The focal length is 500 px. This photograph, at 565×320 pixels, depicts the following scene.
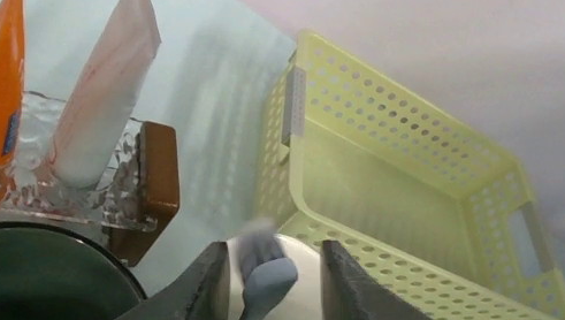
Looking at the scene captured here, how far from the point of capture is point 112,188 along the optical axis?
0.867 feet

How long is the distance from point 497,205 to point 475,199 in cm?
3.1

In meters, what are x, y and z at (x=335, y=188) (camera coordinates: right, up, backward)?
(0.050, -0.028, -0.475)

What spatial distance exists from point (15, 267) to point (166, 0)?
381 millimetres

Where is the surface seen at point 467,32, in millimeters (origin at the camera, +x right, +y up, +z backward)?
(207, 142, -564)

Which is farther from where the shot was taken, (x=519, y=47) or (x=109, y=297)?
(x=519, y=47)

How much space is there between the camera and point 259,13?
605 millimetres

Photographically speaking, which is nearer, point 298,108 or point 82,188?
point 82,188

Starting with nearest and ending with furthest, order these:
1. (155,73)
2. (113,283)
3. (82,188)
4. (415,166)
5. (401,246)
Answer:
1. (113,283)
2. (82,188)
3. (155,73)
4. (401,246)
5. (415,166)

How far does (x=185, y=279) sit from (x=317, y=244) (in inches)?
9.31

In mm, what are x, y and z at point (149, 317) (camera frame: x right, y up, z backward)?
(-24, -28, -87)

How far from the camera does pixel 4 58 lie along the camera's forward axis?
19.6 centimetres

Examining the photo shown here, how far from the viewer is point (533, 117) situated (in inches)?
23.80

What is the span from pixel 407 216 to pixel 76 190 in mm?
353

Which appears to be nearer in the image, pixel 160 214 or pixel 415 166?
pixel 160 214

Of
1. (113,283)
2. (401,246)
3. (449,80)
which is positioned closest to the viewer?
(113,283)

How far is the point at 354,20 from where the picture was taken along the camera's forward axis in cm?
58.5

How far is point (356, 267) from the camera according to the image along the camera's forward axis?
0.118 metres

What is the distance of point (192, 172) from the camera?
39.2 cm

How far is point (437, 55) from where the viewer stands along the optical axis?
58.7cm

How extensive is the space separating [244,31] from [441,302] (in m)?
0.350

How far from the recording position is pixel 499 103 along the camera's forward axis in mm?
604

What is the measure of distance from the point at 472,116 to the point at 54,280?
54.6cm
